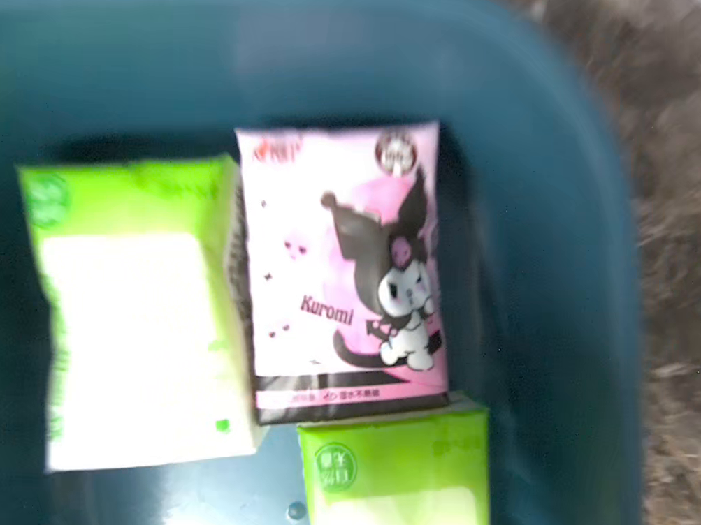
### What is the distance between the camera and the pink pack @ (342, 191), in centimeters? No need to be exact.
Looks like 12 cm.

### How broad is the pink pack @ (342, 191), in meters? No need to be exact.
0.05 m, roughly.

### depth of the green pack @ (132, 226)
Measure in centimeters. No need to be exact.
Around 11 cm.

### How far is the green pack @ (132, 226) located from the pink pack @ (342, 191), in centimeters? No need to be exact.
Around 5 cm, point to point.

